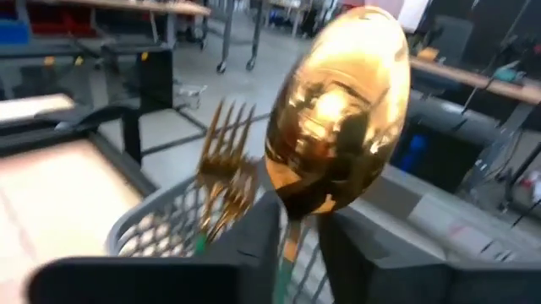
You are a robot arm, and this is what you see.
**Question:** Estimate the sideways and vertical offset of the spoon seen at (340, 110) from the gripper's line of sight. In centimetres, please. No need to be exact.
**Answer:** right by 1 cm and up by 4 cm

